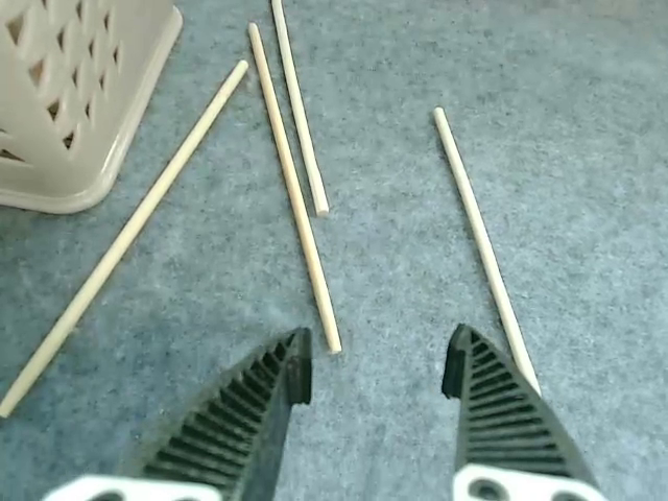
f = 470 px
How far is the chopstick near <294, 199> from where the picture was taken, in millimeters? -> ~213 millimeters.
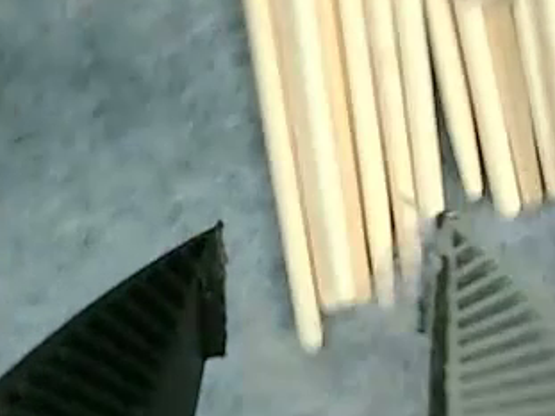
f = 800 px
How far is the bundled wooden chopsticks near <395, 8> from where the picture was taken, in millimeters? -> ~158 millimeters.
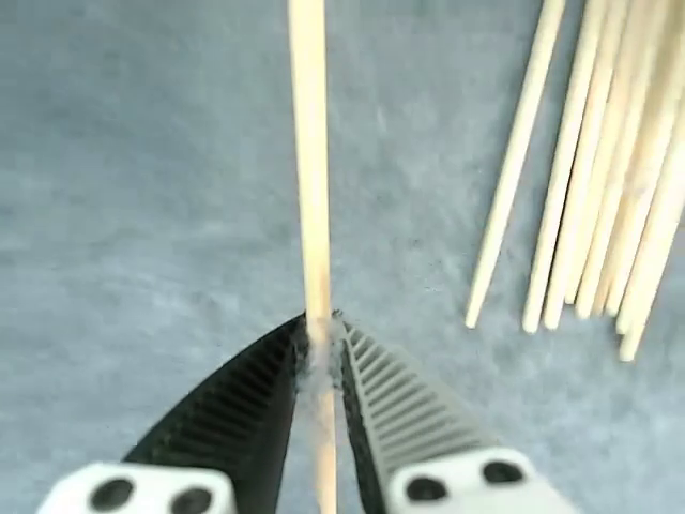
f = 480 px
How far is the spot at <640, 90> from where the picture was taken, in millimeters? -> ~148 millimeters.
